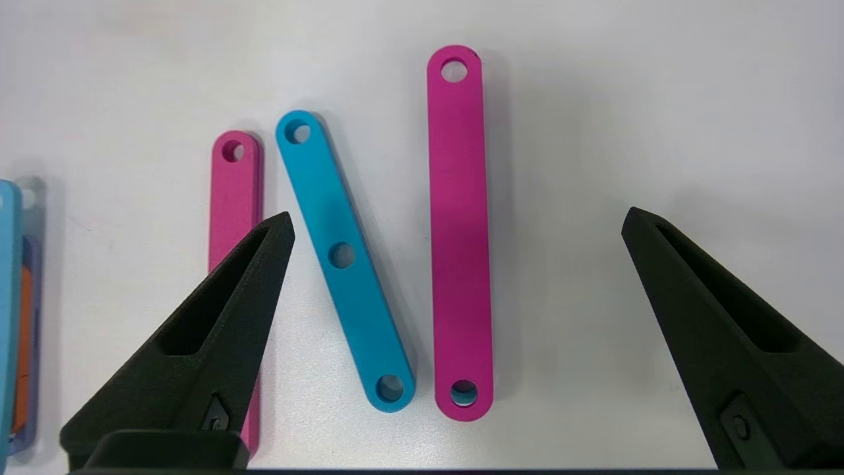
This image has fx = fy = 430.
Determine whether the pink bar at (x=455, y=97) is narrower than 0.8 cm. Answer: No.
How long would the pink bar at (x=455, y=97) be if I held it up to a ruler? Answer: It's 13.0 cm long.
